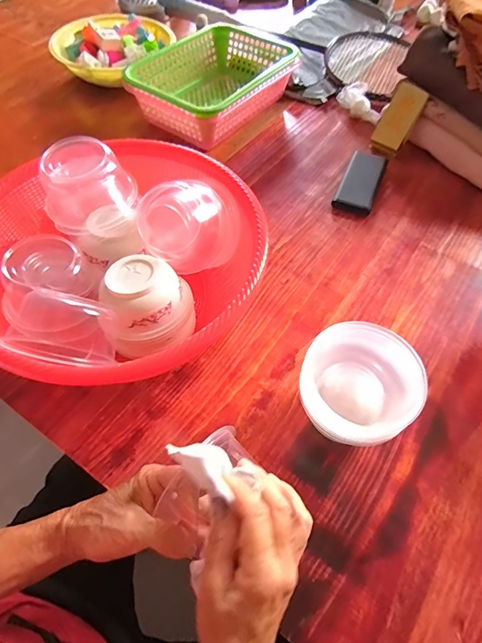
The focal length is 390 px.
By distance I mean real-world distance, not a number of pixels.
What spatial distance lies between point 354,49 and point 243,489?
980 millimetres

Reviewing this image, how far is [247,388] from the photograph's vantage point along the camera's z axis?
0.473m

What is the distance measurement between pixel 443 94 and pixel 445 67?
0.129 feet

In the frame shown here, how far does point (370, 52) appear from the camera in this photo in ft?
2.942

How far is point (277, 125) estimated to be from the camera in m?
0.776

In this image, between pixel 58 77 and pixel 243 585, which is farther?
pixel 58 77

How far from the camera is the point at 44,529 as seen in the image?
0.315 metres

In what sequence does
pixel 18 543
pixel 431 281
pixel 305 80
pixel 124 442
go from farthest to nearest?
pixel 305 80 → pixel 431 281 → pixel 124 442 → pixel 18 543

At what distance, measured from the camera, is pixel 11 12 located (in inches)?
40.04

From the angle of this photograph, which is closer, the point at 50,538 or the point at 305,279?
the point at 50,538

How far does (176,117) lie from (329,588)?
718 mm

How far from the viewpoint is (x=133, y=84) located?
0.697m

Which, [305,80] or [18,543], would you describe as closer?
[18,543]

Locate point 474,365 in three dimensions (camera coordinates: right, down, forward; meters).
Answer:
(0.294, 0.056, 0.493)

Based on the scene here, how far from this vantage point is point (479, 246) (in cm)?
59.9

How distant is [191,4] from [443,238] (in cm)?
82.0

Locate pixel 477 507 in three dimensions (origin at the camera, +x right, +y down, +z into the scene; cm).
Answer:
(24.5, 19.4, 40.7)

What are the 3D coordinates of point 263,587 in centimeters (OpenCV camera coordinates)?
(1.4, 17.2, 25.3)

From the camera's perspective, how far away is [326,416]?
386mm

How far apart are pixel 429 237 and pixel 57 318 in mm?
546

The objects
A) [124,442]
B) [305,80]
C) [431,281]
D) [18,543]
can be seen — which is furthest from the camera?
[305,80]

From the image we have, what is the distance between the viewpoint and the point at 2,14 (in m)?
1.031

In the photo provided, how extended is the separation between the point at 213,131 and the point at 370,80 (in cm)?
44.3
